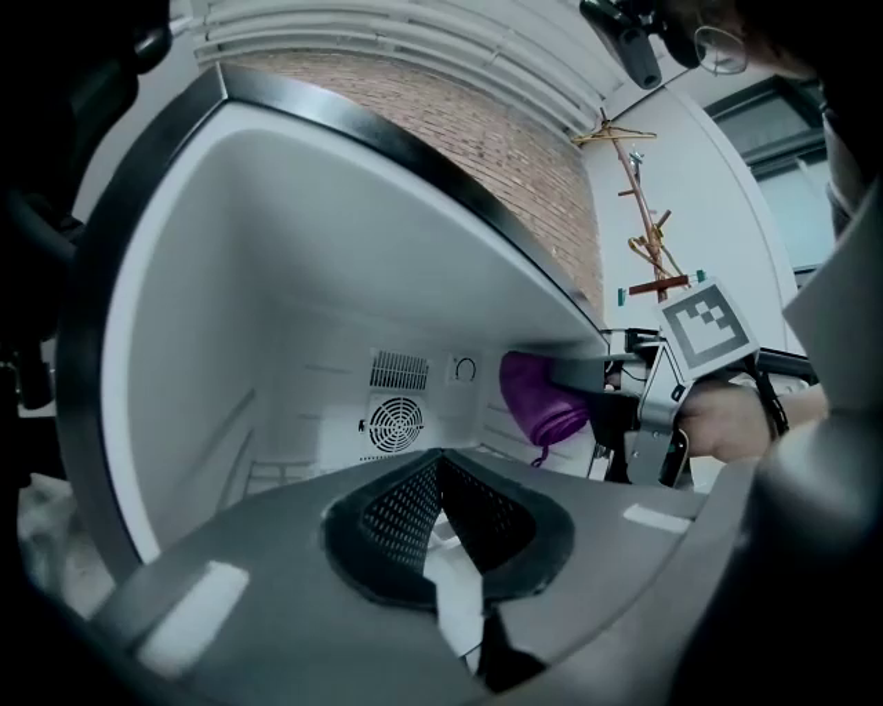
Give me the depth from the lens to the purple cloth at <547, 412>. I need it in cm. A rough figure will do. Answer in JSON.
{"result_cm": 20}
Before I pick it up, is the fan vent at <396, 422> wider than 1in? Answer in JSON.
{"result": true}
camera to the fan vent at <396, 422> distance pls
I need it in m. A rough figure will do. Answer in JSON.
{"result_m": 0.28}
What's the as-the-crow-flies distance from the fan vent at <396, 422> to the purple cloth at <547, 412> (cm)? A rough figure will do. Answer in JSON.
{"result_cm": 20}
